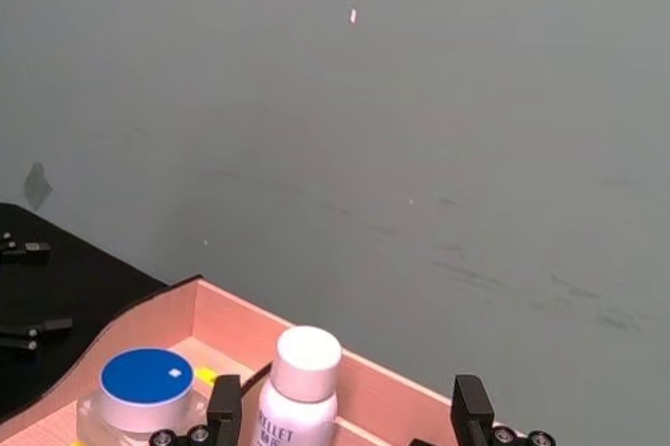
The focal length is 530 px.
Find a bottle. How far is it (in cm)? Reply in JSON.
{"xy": [297, 405], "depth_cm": 27.1}
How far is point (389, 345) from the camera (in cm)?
54.2
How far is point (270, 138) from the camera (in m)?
0.558
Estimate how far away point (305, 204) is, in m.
0.556
